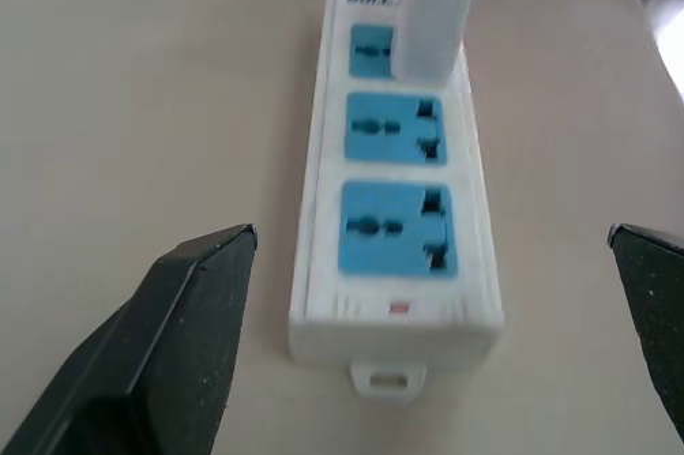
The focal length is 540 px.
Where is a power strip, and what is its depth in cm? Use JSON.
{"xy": [395, 296], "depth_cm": 13.7}
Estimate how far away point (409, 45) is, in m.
0.178
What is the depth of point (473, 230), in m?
0.150
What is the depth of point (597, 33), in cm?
27.9
